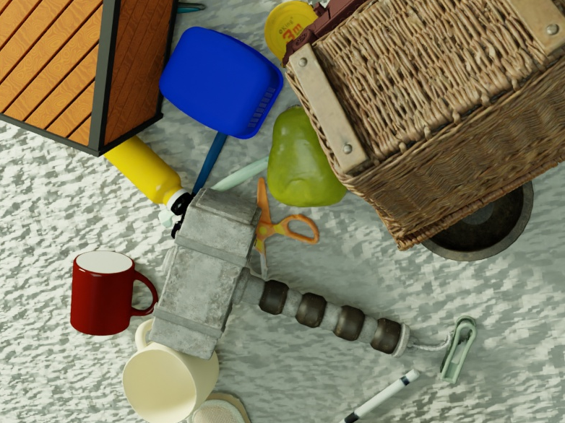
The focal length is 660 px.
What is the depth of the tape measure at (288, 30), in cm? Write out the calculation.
Edges: (307, 2), (268, 48)
True span across the line of sight ~ 6.2 cm
Apparent span = sqrt((307 - 268)**2 + (48 - 2)**2) = 60 px
Depth = focal length * true span / apparent span = 660 * 6.2 / 60 = 68.2 cm
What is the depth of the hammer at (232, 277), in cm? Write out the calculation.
Edges: (172, 248), (439, 349)
True span across the line of sight ~ 31.9 cm
Apparent span = sqrt((439 - 172)**2 + (349 - 248)**2) = 285 px
Depth = focal length * true span / apparent span = 660 * 31.9 / 285 = 73.9 cm
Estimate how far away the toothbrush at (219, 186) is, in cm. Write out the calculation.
Edges: (160, 221), (267, 164)
True span across the line of sight ~ 13.8 cm
Apparent span = sqrt((267 - 160)**2 + (221 - 164)**2) = 121 px
Depth = focal length * true span / apparent span = 660 * 13.8 / 121 = 75.3 cm
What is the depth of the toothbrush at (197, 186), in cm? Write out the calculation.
Edges: (223, 133), (173, 238)
True span across the line of sight ~ 13.5 cm
Apparent span = sqrt((223 - 173)**2 + (238 - 133)**2) = 116 px
Depth = focal length * true span / apparent span = 660 * 13.5 / 116 = 76.8 cm
